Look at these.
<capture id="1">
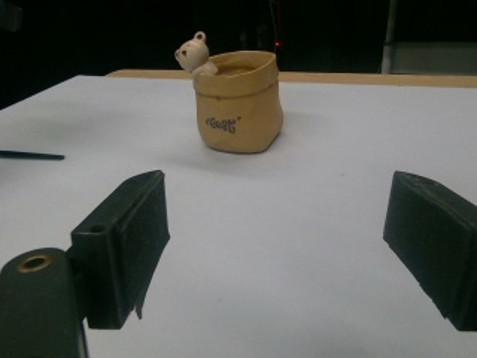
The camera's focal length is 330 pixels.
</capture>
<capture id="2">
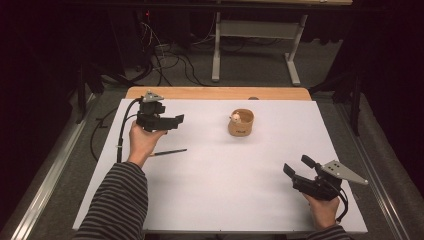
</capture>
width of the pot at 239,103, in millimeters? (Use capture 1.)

Approx. 74 millimeters

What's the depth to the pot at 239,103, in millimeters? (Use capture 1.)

Approx. 275 millimeters

